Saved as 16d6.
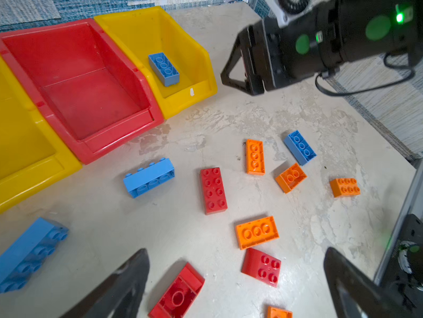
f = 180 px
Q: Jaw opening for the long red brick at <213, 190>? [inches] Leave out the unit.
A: 1.3
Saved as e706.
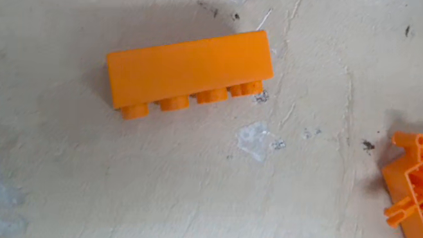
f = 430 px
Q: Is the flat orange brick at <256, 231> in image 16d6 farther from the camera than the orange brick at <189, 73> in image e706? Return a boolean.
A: True
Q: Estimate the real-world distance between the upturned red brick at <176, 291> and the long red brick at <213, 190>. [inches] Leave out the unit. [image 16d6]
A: 4.8
